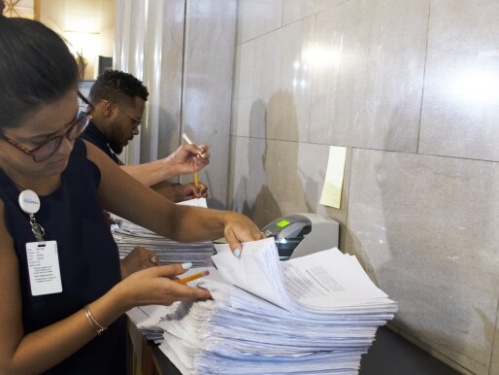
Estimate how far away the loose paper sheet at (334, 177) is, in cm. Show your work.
Opposite edges: (337, 145), (330, 207)
Physical size ≈ 17.7 cm
Size in pixels = √((337 - 330)² + (207 - 145)²) = 62 px
Focal length ≈ 660 px
Depth = focal length · physical size / size in pixels = 660 · 17.7 / 62 = 188.4 cm
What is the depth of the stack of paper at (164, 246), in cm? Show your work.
Opposite edges: (116, 243), (213, 243)
Physical size ≈ 30.3 cm
Size in pixels = 213 - 116 = 97 px
Depth = focal length · physical size / size in pixels = 660 · 30.3 / 97 = 206.2 cm
